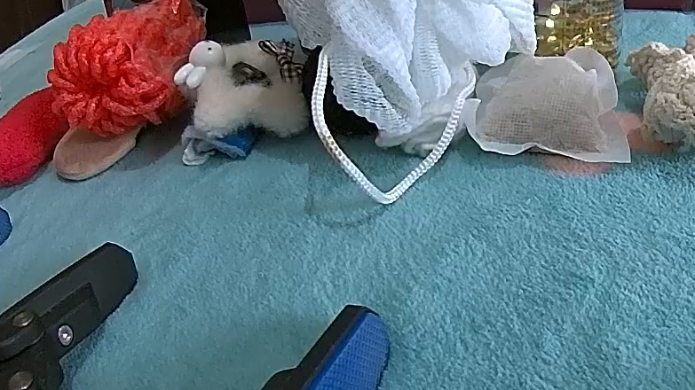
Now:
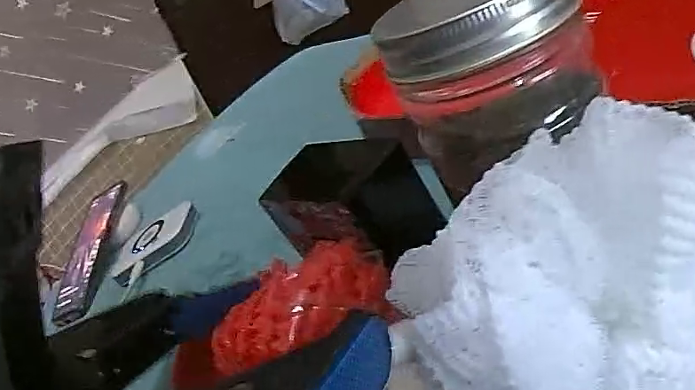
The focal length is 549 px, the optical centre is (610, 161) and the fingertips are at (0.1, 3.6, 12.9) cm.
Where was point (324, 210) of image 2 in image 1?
out of view
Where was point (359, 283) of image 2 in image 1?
[188, 19]
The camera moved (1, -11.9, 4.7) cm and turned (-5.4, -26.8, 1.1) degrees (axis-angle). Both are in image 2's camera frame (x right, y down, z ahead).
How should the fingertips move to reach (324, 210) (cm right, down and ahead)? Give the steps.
In image 1: out of view, so can't triangulate
Depth by eye ≈ 19.6 cm
Right of the camera ≈ -11.3 cm
Down from the camera ≈ 1.9 cm
From the fingertips = (right, down, depth) - fingertips = (-11.3, 1.9, 19.6) - (0.1, 3.6, 12.9) = (-11.4, -1.7, 6.7) cm
Between the fingers? no
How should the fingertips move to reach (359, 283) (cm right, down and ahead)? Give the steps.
In image 1: (188, 19)
Lens distortion: too large to triangulate
Depth by eye ≈ 17.9 cm
Right of the camera ≈ -9.0 cm
Down from the camera ≈ 4.4 cm
From the fingertips = (right, down, depth) - fingertips = (-9.0, 4.4, 17.9) - (0.1, 3.6, 12.9) = (-9.1, 0.8, 5.0) cm
Between the fingers? no
